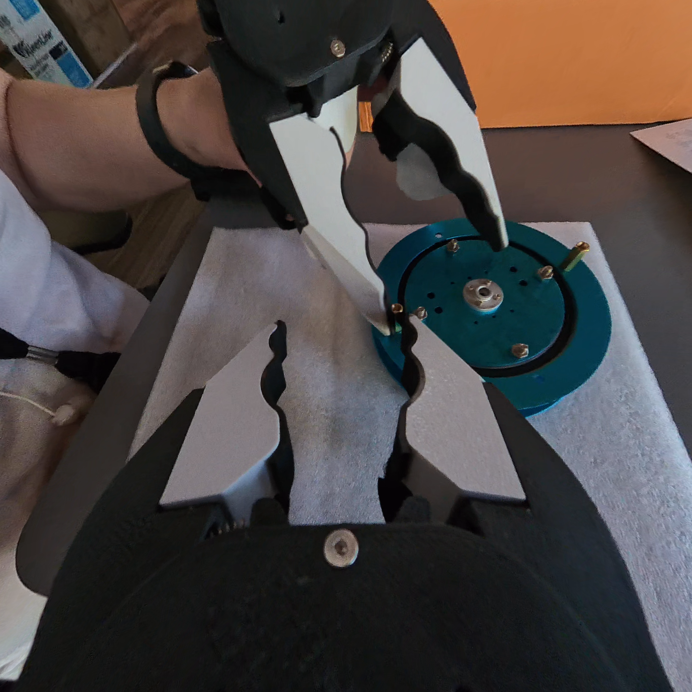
**Question:** I'd like to know the distance between the point at (189, 92) and the point at (53, 411). Give it in cm. Answer in JSON.
**Answer:** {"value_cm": 21.0}

**Question:** Between the point at (600, 506) and the point at (306, 368), how far is it? Give it in cm. Answer in JSON.
**Answer:** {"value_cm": 15.7}

**Question:** How far is the point at (608, 245) from where the picture was taken? Give it in cm. Answer in JSON.
**Answer:** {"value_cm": 19.9}

**Question:** Kindly provide the distance between the point at (132, 274) and the point at (409, 77). Give it in cm. Answer in JSON.
**Answer:** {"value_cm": 140.2}

**Question:** At what distance from the camera does the point at (53, 411) appear? Give it in cm. Answer in JSON.
**Answer:** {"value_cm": 17.5}

**Question:** How far into the scene is the point at (132, 274), counting from the camera? Give it in cm. Answer in JSON.
**Answer:** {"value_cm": 118.7}

**Question:** Answer this for the image: the point at (409, 77) closer to the camera than the point at (306, 368)? Answer in JSON.
**Answer:** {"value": true}

**Question:** Tell me whether the point at (189, 92) is closer to the camera than the point at (600, 506). Answer in JSON.
**Answer:** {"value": false}

